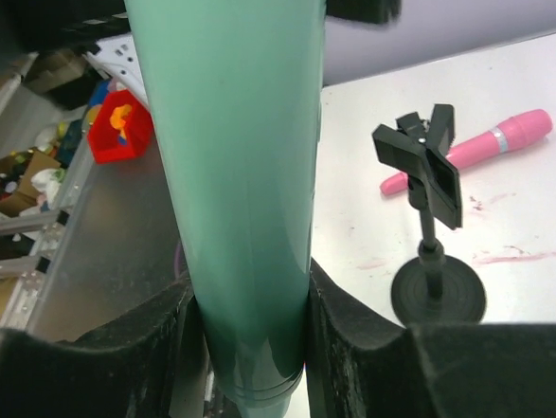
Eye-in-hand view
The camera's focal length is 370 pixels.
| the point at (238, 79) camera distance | 6.2 cm |
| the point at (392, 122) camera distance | 63.7 cm |
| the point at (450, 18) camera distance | 65.1 cm |
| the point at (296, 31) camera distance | 6.2 cm |
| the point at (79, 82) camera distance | 253.1 cm |
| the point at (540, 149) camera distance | 51.6 cm |
